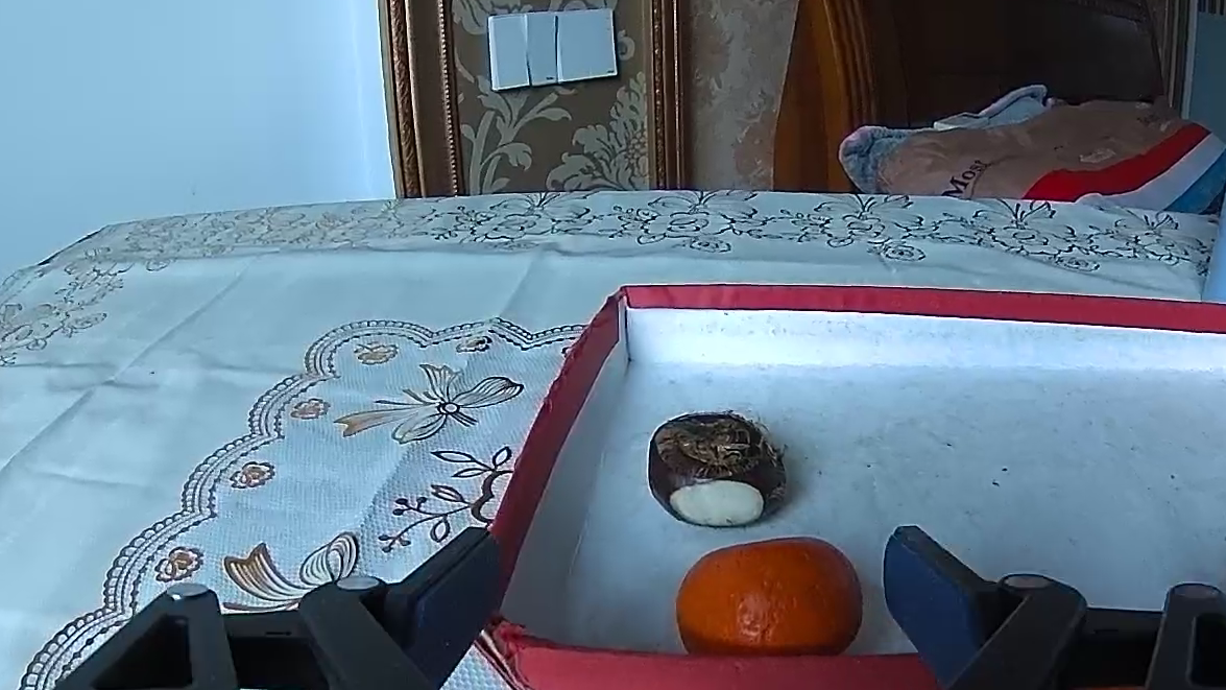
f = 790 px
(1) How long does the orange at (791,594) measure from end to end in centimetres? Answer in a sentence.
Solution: The overall length of the orange at (791,594) works out to 4.2 centimeters.
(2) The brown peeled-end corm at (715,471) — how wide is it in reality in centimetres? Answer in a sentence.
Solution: From the image, the width of the brown peeled-end corm at (715,471) is estimated at 4.1 centimeters.
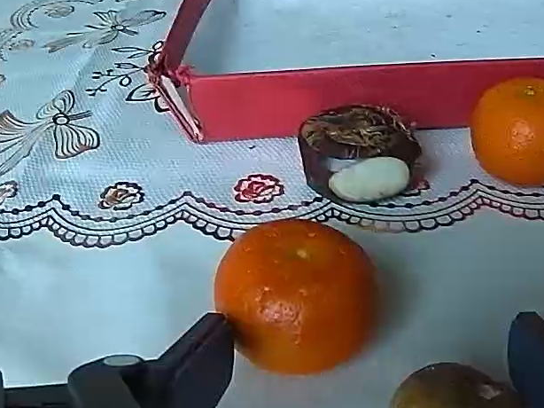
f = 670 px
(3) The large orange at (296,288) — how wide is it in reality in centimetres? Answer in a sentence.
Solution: From the image, the width of the large orange at (296,288) is estimated at 4.1 centimeters.
